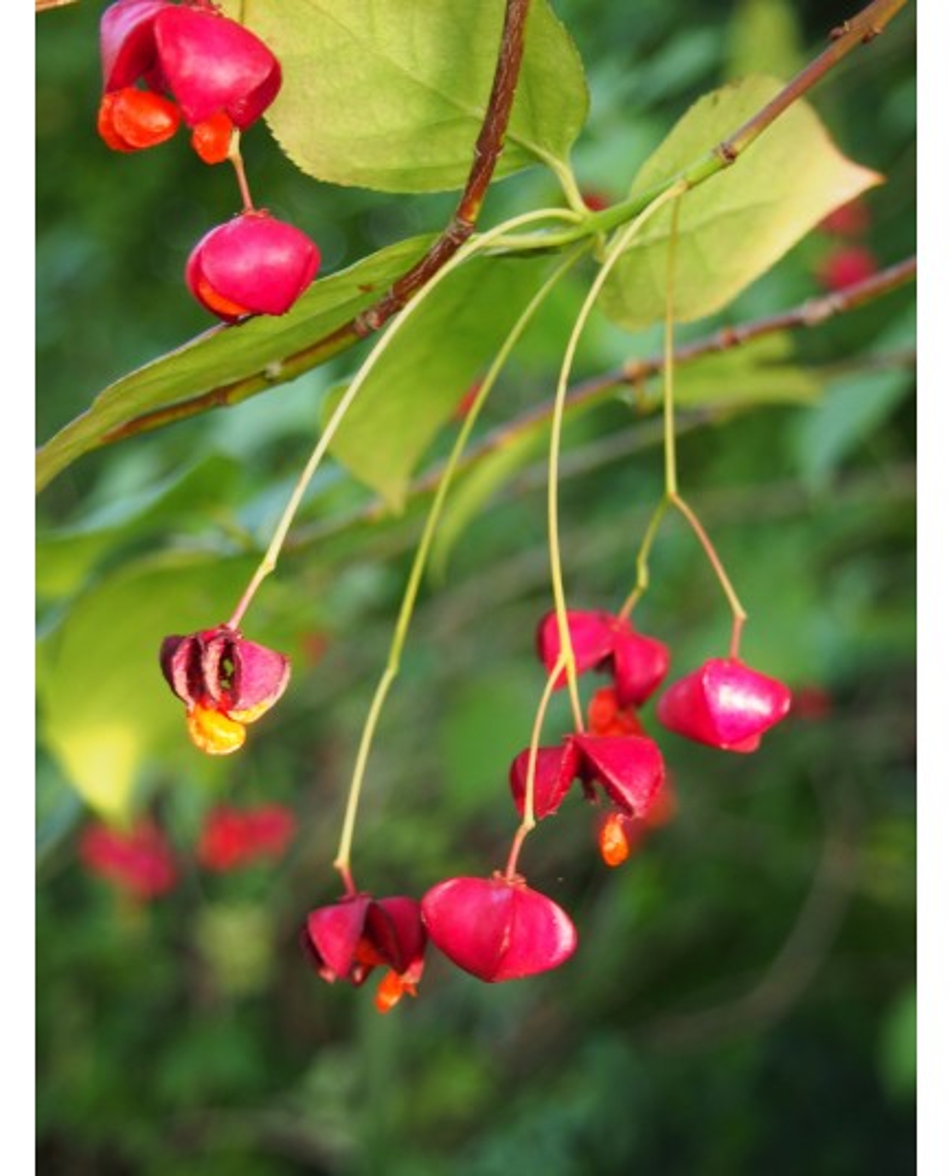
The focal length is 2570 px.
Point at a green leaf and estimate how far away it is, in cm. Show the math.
Position in the image: (231, 356)
Endpoints: (38, 457), (428, 242)
Size in the image = √((428 − 38)² + (457 − 242)²) = 445 px
Actual size ≈ 4.2 cm
Distance = focal length × actual size / size in the image = 2570 × 4.2 / 445 = 24.3 cm
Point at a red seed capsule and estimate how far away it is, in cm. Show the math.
Position in the image: (251, 266)
Endpoints: (187, 281), (319, 253)
Size in the image = √((319 − 187)² + (281 − 253)²) = 135 px
Actual size ≈ 1.2 cm
Distance = focal length × actual size / size in the image = 2570 × 1.2 / 135 = 22.8 cm
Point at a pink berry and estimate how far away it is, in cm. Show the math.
Position in the image: (499, 926)
Endpoints: (422, 905), (573, 948)
Size in the image = √((573 − 422)² + (948 − 905)²) = 157 px
Actual size ≈ 1.4 cm
Distance = focal length × actual size / size in the image = 2570 × 1.4 / 157 = 22.9 cm
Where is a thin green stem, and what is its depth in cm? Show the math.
Position in the image: (422, 567)
Endpoints: (334, 865), (575, 251)
Size in the image = √((575 − 334)² + (865 − 251)²) = 660 px
Actual size ≈ 6.3 cm
Distance = focal length × actual size / size in the image = 2570 × 6.3 / 660 = 24.5 cm
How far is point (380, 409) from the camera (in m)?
0.293
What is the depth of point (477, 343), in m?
0.282
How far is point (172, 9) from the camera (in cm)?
21.7
